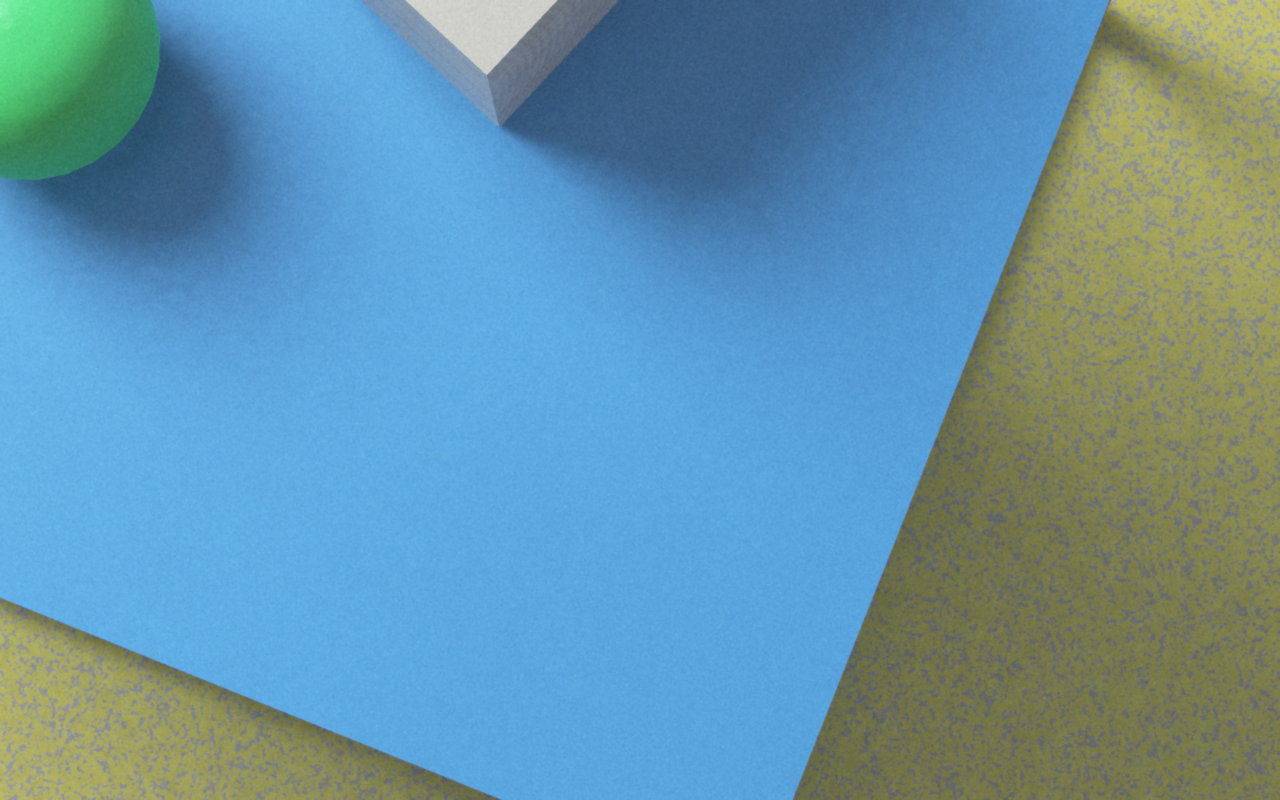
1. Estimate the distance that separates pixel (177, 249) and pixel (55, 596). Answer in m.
Approx. 0.093 m.
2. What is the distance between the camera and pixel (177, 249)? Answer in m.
Approx. 1.190 m.
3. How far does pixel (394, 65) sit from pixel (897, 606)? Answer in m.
Approx. 0.363 m.
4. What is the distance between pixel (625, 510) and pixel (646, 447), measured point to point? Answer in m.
Approx. 0.017 m.
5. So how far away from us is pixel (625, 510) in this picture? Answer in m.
Approx. 1.183 m.
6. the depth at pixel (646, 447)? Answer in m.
Approx. 1.184 m.
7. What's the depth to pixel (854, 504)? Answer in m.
Approx. 1.183 m.
